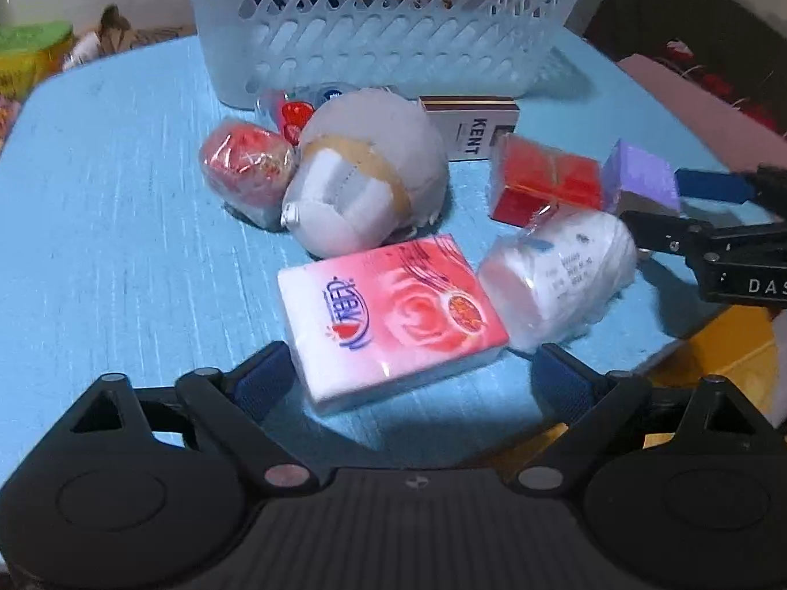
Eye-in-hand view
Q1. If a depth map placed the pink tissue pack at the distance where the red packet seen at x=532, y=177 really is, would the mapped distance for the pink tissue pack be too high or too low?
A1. too high

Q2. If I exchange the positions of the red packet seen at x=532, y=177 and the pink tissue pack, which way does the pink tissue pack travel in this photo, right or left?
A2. right

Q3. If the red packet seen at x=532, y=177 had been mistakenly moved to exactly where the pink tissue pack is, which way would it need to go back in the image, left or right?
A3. right

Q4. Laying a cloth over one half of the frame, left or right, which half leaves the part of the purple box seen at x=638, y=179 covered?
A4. right

